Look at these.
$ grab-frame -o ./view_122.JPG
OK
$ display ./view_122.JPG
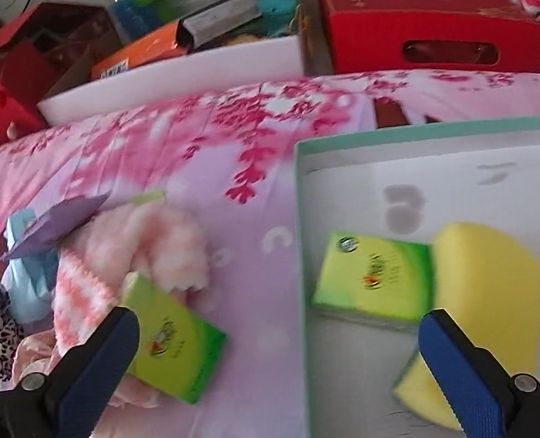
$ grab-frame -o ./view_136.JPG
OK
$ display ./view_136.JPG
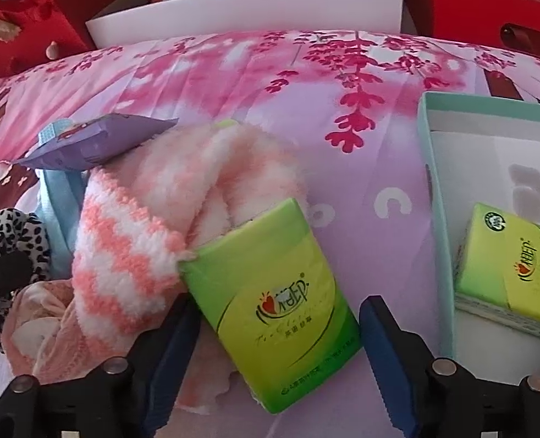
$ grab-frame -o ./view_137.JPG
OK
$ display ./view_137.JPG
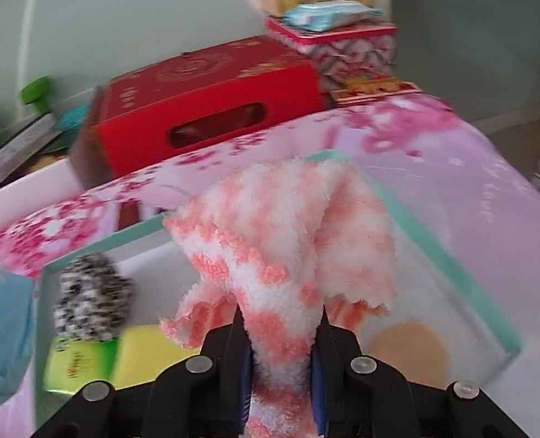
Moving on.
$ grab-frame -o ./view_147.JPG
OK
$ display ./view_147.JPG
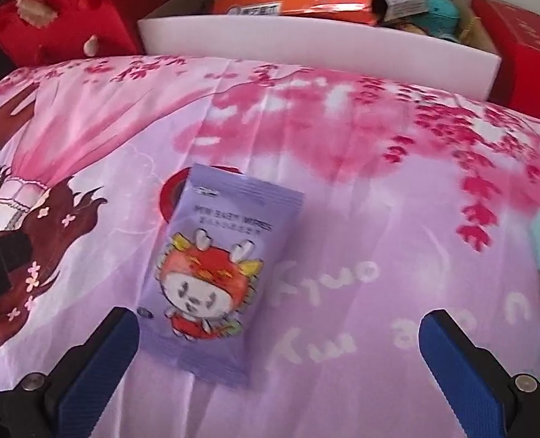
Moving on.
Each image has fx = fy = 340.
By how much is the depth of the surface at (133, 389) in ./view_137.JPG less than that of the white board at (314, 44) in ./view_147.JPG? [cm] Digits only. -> 23.3
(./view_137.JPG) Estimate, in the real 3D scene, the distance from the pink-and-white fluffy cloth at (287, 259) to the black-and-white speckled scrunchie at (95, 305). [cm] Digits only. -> 15.5
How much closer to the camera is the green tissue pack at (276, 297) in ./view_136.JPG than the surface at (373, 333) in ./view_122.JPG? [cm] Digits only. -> 6.6
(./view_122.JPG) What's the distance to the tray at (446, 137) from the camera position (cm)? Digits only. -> 22.9
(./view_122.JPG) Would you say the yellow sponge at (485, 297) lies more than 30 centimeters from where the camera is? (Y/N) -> N
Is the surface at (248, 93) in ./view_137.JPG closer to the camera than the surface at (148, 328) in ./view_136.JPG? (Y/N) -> N
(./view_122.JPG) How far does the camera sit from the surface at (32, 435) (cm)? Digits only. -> 4.5
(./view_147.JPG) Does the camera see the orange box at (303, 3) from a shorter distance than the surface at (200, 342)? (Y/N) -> N
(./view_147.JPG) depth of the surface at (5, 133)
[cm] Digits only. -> 26.5
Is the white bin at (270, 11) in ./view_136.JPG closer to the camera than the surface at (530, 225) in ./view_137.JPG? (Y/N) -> N
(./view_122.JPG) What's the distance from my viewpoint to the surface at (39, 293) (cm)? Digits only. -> 19.2
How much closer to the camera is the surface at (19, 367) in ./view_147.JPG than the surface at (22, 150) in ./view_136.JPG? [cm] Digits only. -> 12.1
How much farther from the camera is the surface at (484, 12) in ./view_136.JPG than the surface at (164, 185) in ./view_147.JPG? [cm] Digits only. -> 8.5
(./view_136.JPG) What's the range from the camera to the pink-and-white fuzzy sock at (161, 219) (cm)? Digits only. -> 11.1
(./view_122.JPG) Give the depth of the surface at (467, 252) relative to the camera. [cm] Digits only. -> 13.5
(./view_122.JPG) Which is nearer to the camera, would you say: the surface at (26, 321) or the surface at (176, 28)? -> surface at (26, 321)
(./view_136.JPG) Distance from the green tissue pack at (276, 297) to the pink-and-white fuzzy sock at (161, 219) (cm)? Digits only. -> 4.6
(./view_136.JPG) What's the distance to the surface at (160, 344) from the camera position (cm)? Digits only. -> 8.4
